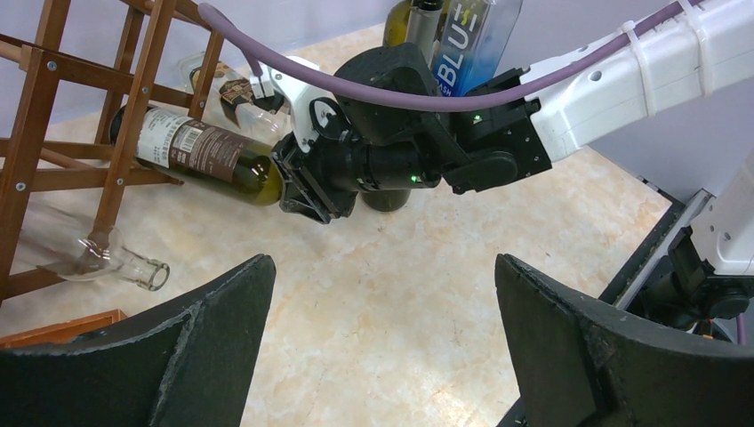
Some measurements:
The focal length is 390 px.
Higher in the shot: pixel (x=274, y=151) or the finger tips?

pixel (x=274, y=151)

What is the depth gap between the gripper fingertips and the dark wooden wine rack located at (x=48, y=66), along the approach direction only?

0.205 metres

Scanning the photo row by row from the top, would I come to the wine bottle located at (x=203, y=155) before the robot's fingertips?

yes

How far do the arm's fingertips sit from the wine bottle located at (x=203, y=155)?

0.337 metres

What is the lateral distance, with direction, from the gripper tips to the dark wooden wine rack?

0.270 metres to the left

